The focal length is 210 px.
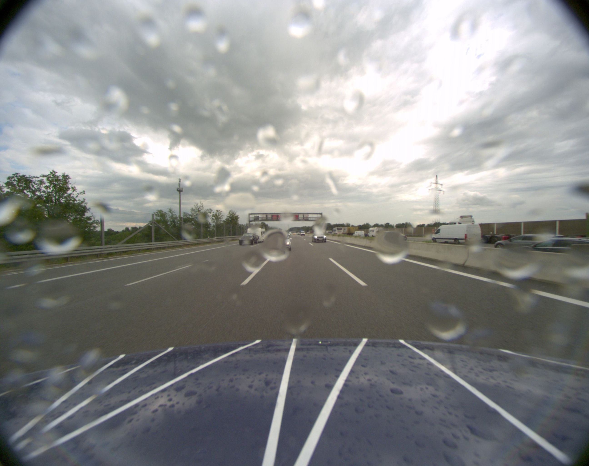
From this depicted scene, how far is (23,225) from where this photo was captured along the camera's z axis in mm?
21717

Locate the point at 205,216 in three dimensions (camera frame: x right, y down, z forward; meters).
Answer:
(-30.58, -6.30, 70.32)

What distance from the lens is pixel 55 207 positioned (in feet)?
87.6

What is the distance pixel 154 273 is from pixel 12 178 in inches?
1381

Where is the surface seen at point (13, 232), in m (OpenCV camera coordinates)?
(-29.86, -0.28, 21.89)

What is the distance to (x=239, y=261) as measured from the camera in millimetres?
12239

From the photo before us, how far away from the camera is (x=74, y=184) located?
29906 mm

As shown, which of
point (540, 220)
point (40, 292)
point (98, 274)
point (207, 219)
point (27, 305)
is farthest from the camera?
point (207, 219)

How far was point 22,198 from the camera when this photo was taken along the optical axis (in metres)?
23.0

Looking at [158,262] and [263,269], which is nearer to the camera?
[263,269]

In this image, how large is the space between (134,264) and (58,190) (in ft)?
91.4

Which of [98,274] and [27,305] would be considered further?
[98,274]

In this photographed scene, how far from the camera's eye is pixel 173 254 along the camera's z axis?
18.4 metres

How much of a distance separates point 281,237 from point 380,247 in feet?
27.4

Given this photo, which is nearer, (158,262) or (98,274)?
(98,274)

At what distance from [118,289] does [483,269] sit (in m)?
12.5

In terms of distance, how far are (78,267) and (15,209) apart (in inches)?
754

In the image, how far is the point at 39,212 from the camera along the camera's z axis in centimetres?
2361

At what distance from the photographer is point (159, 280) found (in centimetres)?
775

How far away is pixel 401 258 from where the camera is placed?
1186 cm

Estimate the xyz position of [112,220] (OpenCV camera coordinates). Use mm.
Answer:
(-15585, -1236, 17574)

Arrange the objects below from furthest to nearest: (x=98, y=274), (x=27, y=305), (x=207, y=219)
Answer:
(x=207, y=219) → (x=98, y=274) → (x=27, y=305)

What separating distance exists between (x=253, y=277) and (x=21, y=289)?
7.81 metres
